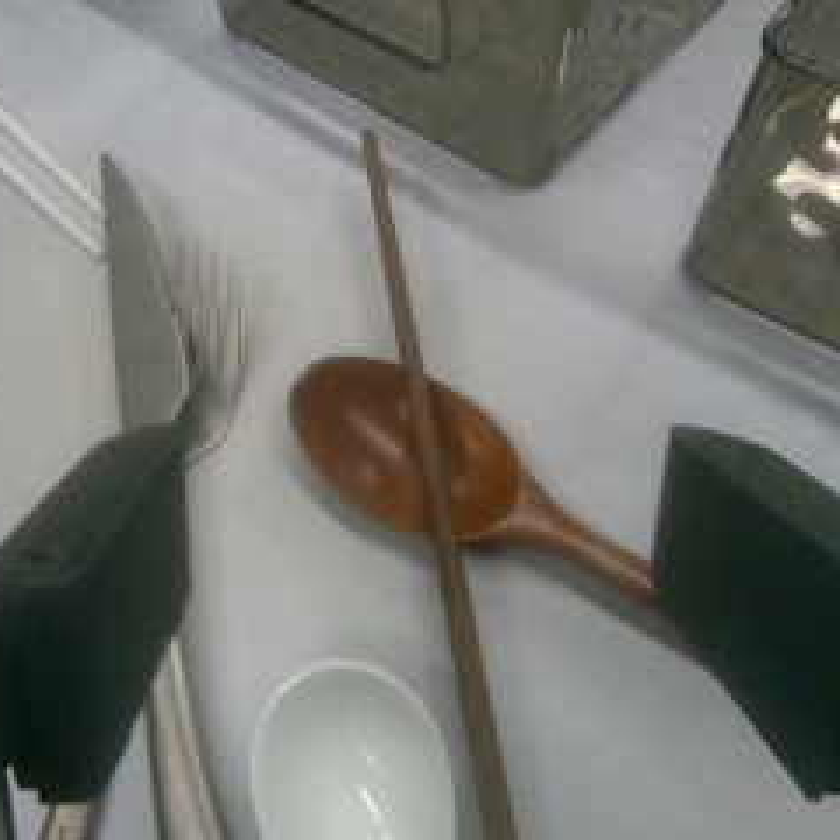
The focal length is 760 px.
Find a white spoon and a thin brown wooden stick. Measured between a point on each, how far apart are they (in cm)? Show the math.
White spoon: at (351, 771), depth ≈ 16.4 cm
Thin brown wooden stick: at (484, 750), depth ≈ 16.5 cm
Gap in the image plane ≈ 2.9 cm
Depth gap = 16.5 - 16.4 = 0.1 cm
Total distance = sqrt(gap in the image plane^2 + depth gap^2) = sqrt(2.9^2 + 0.1^2) = 2.9 cm
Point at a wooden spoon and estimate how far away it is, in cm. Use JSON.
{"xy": [351, 404], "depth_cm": 19.7}
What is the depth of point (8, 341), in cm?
24.2
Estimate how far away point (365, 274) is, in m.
0.240
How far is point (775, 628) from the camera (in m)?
0.077
